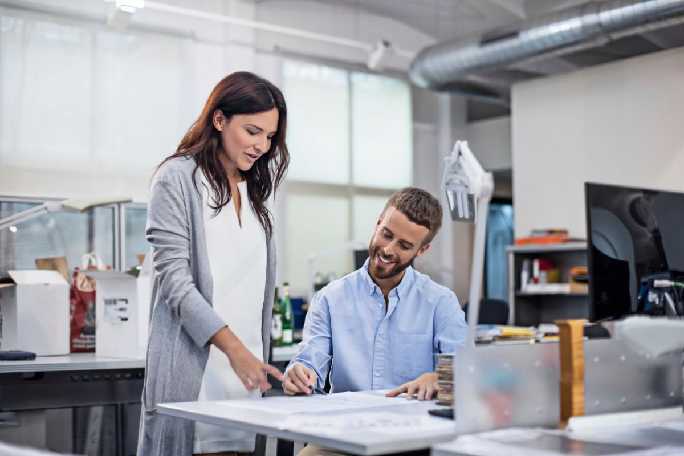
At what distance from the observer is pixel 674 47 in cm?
684

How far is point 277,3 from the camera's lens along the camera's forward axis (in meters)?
6.55

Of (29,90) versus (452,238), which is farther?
(452,238)

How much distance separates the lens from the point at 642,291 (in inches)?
74.8

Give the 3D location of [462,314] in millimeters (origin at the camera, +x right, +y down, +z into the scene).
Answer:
(328, 235, 2033)

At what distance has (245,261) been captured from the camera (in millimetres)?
1748

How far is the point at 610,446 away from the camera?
1212mm

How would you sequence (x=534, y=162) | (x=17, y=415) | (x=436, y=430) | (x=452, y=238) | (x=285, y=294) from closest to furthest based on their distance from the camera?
(x=436, y=430)
(x=17, y=415)
(x=285, y=294)
(x=534, y=162)
(x=452, y=238)

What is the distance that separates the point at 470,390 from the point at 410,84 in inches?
260

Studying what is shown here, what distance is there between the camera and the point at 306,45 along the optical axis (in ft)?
22.1

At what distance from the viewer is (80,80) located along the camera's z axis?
555 centimetres

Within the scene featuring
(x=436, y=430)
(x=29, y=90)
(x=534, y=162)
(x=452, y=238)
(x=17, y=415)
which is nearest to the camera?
(x=436, y=430)

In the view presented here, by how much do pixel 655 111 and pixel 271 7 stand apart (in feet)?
10.8

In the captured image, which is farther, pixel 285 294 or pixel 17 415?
pixel 285 294

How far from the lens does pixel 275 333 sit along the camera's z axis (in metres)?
3.61

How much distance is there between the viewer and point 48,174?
544 cm

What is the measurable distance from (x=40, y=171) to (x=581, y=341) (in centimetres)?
485

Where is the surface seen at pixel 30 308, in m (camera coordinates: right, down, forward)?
(-1.25, 0.32, 2.99)

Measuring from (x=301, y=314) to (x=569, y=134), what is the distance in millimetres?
2636

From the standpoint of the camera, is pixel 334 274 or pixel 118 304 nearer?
pixel 118 304

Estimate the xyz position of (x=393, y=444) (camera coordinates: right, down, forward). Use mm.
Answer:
(76, 320, 1104)

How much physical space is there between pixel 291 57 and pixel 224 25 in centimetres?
68

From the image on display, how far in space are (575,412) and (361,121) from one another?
19.5 ft
